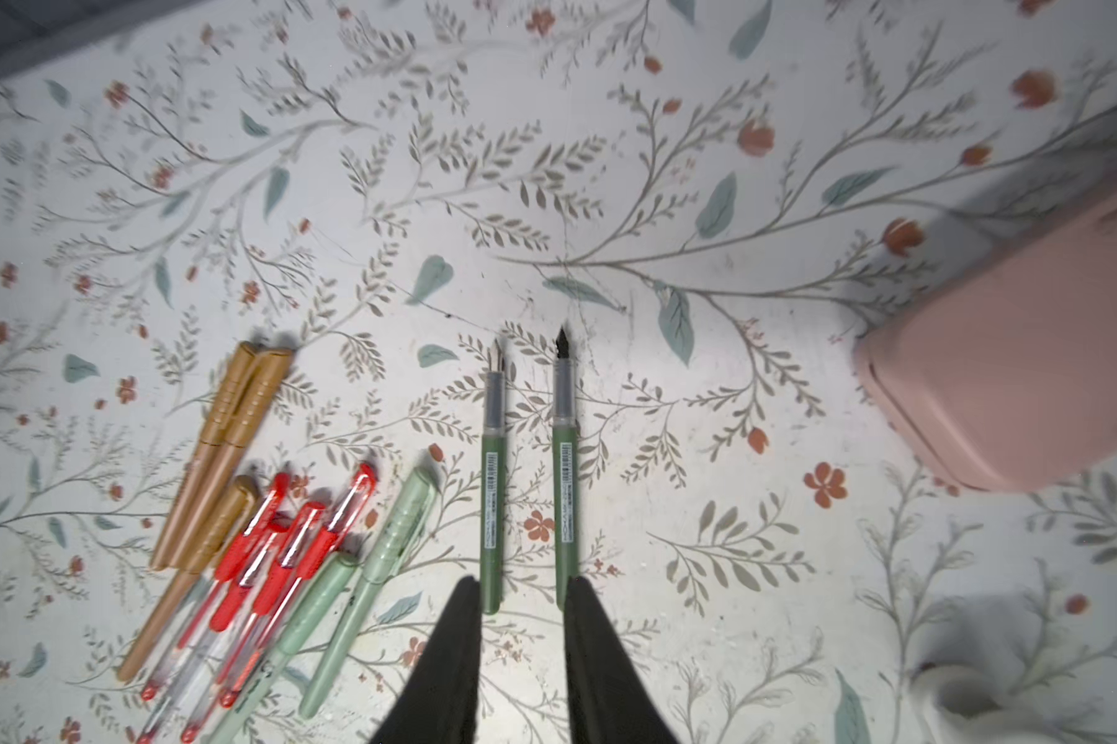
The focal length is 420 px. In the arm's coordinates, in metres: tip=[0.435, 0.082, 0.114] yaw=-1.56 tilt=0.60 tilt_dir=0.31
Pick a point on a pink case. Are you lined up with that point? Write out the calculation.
Pink case: pixel (1014, 374)
Where the gripper would land if lowered vertically: (574, 506)
Error right in the picture ≈ 0.155 m
Error up in the picture ≈ 0.053 m
Picture right, in the arm's axes = (cos(yaw), sin(yaw)) = (cos(-1.56), sin(-1.56)) = (0.011, -1.000)
Picture up, in the arm's axes = (-sin(yaw), cos(yaw)) = (1.000, 0.011)
Move = error right × picture right + error up × picture up = 0.155 × (0.011, -1.000) + 0.053 × (1.000, 0.011) = (0.055, -0.154) m
New position = tip + move = (0.435, 0.082) + (0.055, -0.154) = (0.490, -0.072) m
Length of the move = √(0.055² + (-0.154)²) = 0.164 m
Lined up (within 0.02 m)? 0.164 ≥ 0.02, so no
